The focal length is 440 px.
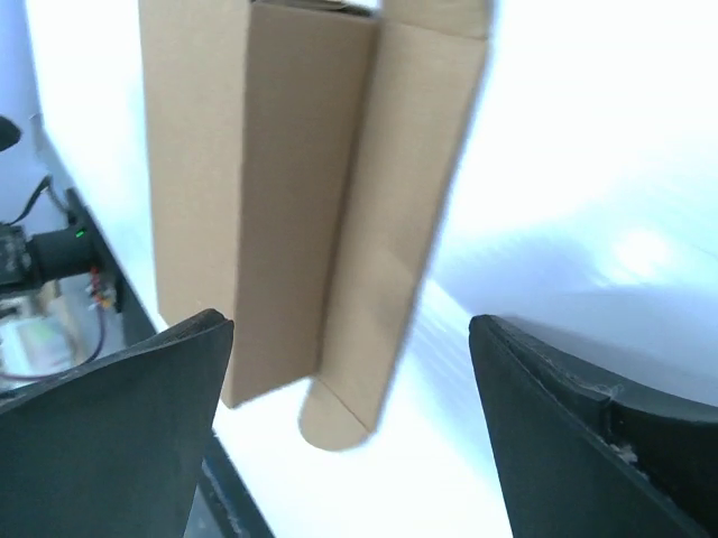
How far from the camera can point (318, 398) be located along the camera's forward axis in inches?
10.13

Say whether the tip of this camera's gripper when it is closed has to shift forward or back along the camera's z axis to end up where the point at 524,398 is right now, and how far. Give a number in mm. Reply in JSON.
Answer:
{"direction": "back", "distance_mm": 46}

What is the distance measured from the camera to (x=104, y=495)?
0.254 ft

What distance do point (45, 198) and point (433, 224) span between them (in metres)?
0.634

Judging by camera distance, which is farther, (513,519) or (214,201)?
(214,201)

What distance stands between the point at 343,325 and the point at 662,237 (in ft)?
0.455

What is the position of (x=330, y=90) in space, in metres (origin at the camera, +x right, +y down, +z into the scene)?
(-0.009, -0.062, 0.161)

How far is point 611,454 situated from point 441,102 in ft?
0.380

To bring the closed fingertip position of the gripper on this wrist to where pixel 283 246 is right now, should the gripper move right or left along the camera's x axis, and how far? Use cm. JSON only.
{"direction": "left", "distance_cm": 2.8}

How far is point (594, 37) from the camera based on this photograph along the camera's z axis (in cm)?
11.5

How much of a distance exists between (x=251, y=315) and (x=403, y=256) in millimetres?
70

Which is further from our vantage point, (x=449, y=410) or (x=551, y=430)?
(x=449, y=410)

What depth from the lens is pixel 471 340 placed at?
15.0 cm

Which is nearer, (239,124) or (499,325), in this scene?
(499,325)

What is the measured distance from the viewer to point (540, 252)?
142 millimetres

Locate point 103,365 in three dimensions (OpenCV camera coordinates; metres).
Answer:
(-0.052, 0.022, 0.092)

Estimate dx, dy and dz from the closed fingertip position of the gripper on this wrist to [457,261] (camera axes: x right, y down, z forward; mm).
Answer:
(39, -19, 15)

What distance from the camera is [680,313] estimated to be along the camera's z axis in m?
0.119

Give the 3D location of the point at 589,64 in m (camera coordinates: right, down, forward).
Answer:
(0.061, -0.052, 0.117)

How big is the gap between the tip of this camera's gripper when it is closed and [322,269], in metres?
0.061

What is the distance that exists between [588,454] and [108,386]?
87 mm

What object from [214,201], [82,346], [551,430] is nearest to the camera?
[551,430]

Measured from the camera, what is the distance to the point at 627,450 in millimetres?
65

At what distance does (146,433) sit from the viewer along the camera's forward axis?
0.093 m

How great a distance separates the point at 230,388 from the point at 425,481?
10.3 centimetres

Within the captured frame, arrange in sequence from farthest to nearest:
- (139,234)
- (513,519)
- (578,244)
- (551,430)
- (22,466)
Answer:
(139,234) → (578,244) → (513,519) → (551,430) → (22,466)

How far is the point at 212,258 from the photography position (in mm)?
190
